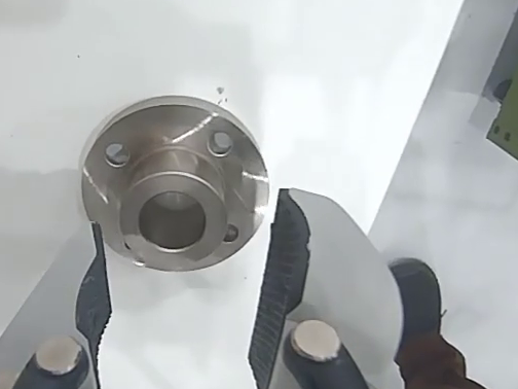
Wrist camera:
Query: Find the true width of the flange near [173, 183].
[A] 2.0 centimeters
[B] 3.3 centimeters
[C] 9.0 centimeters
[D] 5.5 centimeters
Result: D
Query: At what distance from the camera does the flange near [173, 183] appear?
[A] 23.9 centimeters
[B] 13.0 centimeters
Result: B
